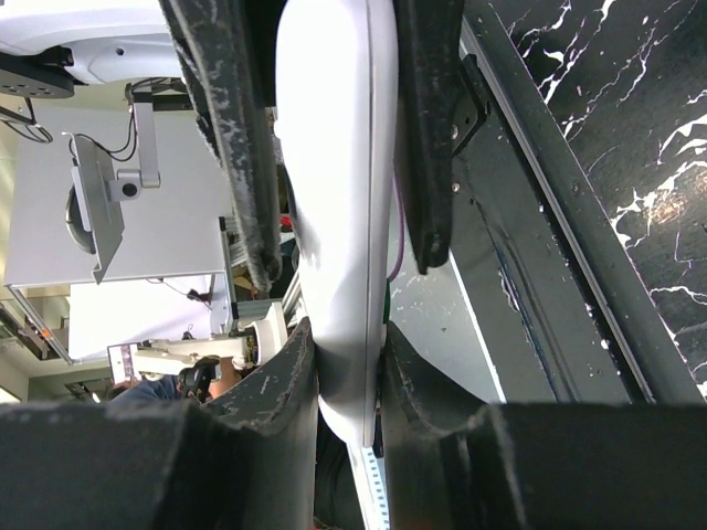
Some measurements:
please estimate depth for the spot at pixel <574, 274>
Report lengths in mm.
That's 324 millimetres.
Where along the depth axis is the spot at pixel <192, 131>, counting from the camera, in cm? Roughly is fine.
Close to 252 centimetres.
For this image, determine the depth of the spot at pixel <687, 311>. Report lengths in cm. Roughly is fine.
Its depth is about 25 centimetres.
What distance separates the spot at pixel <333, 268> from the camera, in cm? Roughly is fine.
That's 8 centimetres.
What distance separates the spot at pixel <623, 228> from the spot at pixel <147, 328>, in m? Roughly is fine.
3.26 metres
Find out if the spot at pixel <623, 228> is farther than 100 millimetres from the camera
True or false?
True.
